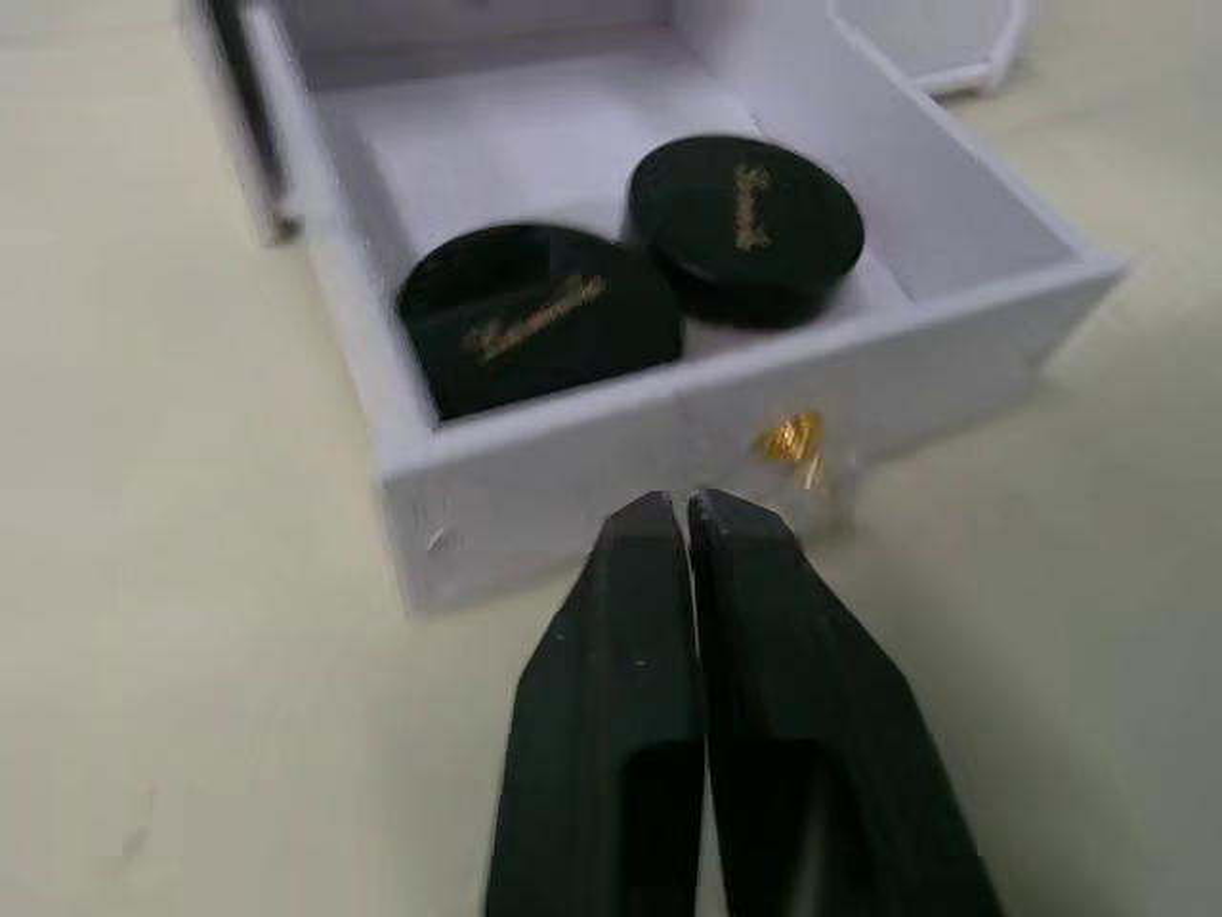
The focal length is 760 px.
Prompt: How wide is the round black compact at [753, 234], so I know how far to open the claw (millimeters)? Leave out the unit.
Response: 52

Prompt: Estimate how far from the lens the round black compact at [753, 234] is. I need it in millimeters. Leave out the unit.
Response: 160

